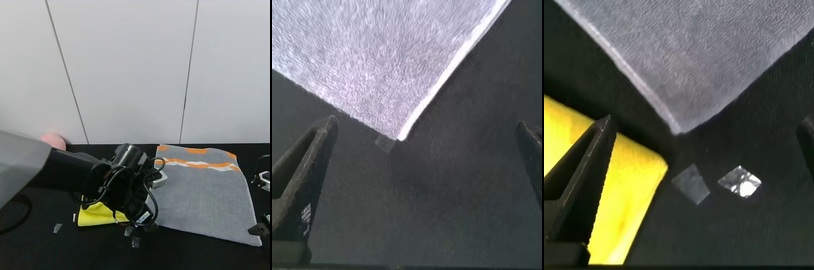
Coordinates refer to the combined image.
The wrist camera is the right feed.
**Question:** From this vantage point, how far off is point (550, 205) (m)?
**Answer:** 0.074 m

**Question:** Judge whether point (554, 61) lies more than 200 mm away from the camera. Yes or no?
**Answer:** no

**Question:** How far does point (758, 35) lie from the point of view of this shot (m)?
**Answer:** 0.148 m

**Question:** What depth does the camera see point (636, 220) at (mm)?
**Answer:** 160 mm

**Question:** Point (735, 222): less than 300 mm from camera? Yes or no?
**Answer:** yes

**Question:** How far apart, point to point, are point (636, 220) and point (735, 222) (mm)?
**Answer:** 82 mm

